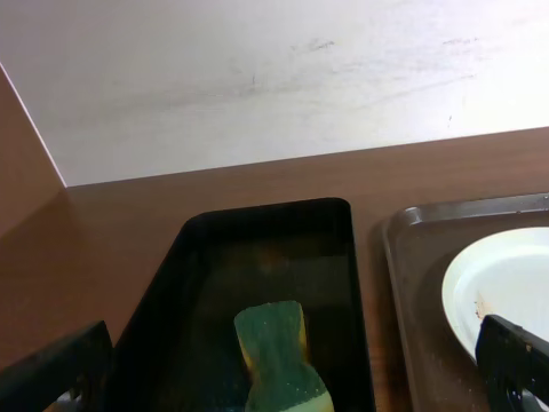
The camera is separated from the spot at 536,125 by 0.546 metres.
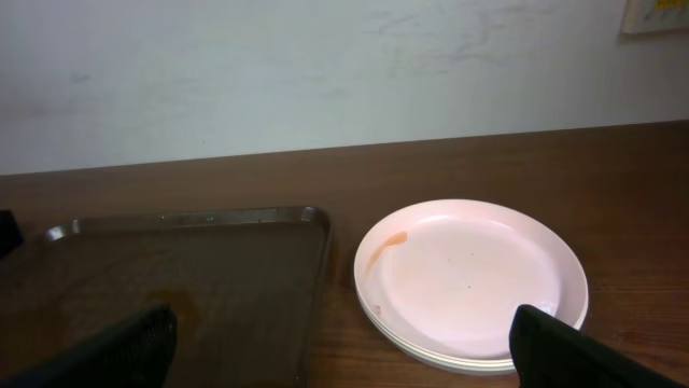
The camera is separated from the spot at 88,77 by 0.610 metres.
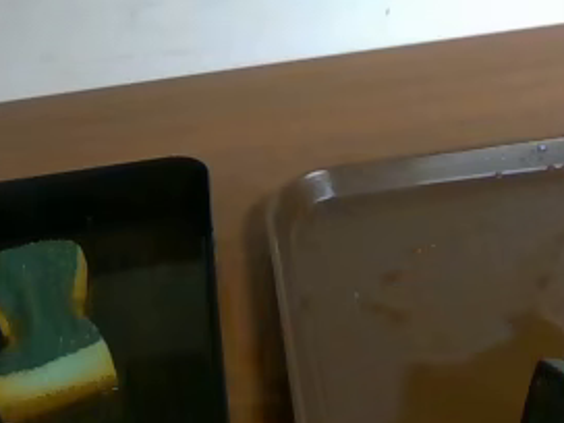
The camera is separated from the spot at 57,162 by 0.499 metres.
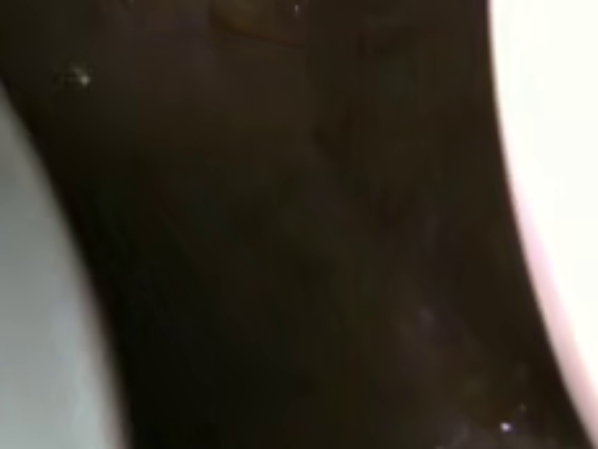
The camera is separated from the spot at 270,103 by 0.104 metres.
